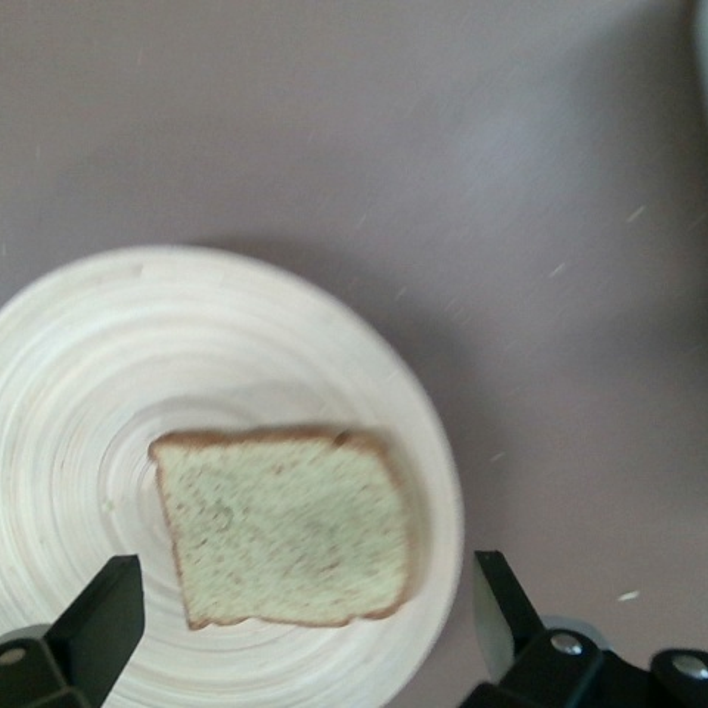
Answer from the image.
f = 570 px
Give me the side offset to the bread, measured from the fingertips. Answer in mm. No need to be exact. Tell me briefly.
=> 21 millimetres left, roughly.
Lateral offset, tool tip to the plate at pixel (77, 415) (mm)? No need to be exact. Tell me briefly.
=> Approximately 145 millimetres left.
What forward distance along the gripper's pointing direction separates the fingertips from the bread (mm)? No need to be exact. Tell me briefly.
=> Close to 142 millimetres.
How far ahead of the fingertips, along the approach axis, is the plate (mm)? No need to be exact. Tell me briefly.
=> Something like 174 millimetres.
